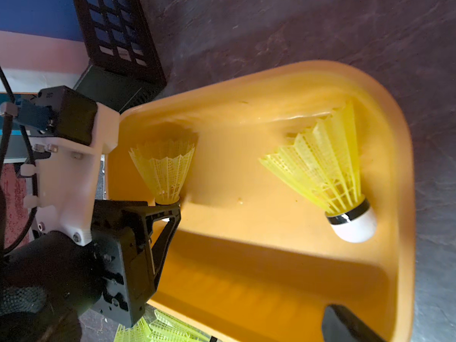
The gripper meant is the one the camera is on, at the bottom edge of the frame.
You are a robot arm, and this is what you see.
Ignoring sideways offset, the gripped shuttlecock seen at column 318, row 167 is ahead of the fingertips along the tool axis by 7 cm.
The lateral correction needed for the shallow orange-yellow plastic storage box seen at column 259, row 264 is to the right.
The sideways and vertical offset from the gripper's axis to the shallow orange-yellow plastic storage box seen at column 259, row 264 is 5 cm right and 8 cm down.
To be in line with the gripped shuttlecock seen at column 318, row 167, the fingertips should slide 7 cm right.
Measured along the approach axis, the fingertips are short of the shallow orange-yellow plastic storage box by 11 cm.
